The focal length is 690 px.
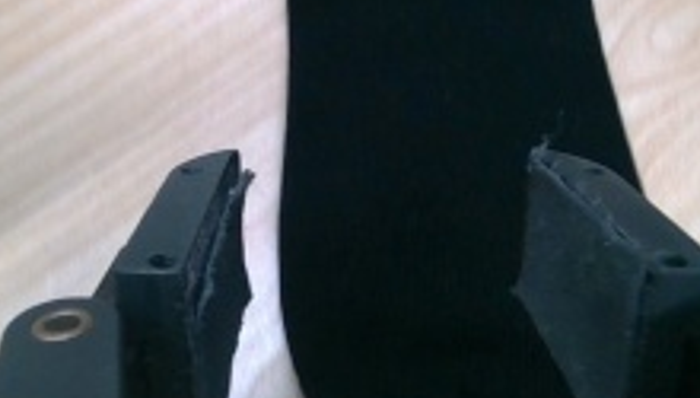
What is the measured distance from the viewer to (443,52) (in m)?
0.180

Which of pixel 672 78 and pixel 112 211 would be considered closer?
pixel 112 211

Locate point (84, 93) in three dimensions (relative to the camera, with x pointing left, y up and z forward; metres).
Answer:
(0.069, 0.027, 0.174)

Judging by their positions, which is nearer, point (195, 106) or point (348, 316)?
point (348, 316)

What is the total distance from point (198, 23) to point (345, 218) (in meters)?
0.070

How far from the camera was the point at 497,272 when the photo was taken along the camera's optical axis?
0.511 ft

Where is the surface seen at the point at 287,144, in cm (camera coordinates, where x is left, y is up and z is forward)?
(1.5, 1.3, 16.8)

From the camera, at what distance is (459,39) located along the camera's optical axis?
18.2cm

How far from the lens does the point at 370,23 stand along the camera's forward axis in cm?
18.4

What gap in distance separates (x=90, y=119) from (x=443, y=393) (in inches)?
4.21

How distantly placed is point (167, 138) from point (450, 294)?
0.078 m

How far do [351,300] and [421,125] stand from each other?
0.155ft

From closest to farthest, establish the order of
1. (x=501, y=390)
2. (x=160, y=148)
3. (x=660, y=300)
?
(x=660, y=300), (x=501, y=390), (x=160, y=148)

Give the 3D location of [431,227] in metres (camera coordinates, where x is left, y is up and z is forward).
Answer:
(-0.018, -0.006, 0.160)

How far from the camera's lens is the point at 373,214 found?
0.160 m

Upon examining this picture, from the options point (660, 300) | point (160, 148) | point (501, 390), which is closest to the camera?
point (660, 300)

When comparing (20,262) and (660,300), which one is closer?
(660,300)

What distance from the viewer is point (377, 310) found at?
0.152 meters

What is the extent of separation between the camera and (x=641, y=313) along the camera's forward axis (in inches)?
2.76

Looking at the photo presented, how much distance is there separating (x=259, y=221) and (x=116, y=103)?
0.050 meters

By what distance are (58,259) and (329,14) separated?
9.3 cm

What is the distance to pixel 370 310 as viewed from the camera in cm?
15.2

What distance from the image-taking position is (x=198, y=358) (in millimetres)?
78
